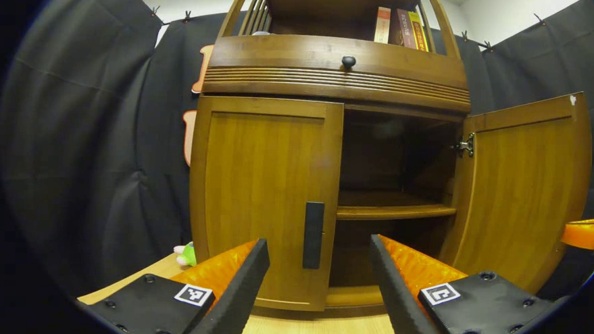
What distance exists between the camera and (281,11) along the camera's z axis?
683 mm

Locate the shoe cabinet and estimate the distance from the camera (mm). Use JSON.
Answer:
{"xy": [332, 78], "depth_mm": 369}

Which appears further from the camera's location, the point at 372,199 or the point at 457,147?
the point at 372,199

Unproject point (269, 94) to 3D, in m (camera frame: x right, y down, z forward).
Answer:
(-0.053, -0.150, 0.378)

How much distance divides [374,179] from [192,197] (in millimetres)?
603

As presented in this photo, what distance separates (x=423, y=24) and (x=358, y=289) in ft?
3.139

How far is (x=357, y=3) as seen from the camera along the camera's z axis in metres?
0.581

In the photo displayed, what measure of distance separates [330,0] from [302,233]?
0.891 metres

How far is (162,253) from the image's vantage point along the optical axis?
0.905 meters

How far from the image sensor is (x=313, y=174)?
382mm

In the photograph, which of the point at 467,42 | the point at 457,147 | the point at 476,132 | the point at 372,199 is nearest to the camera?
the point at 476,132

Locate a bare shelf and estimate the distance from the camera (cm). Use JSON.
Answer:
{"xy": [393, 211], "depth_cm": 40.4}

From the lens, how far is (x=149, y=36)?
79.3cm

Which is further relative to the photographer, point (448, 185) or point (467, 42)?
point (467, 42)

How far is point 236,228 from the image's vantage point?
395mm

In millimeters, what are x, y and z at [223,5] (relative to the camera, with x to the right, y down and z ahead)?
(-559, -1240, 1032)

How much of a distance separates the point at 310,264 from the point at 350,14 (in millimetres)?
975

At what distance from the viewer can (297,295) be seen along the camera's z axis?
0.402 metres

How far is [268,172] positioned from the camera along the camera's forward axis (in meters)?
0.385
